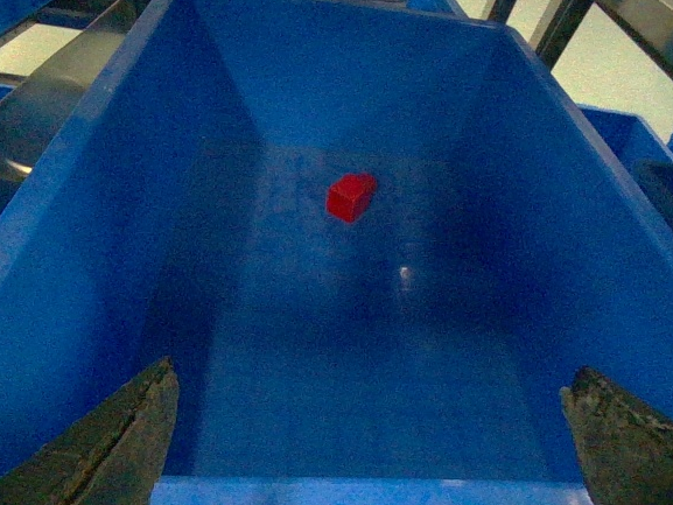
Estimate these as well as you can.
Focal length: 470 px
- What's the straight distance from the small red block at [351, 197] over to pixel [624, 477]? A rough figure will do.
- 414 mm
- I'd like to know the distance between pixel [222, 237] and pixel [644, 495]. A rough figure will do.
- 421 mm
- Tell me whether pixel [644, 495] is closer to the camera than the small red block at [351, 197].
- Yes
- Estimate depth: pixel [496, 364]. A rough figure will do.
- 400 mm
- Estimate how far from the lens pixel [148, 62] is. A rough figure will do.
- 359 mm
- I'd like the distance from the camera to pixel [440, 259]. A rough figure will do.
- 483 mm
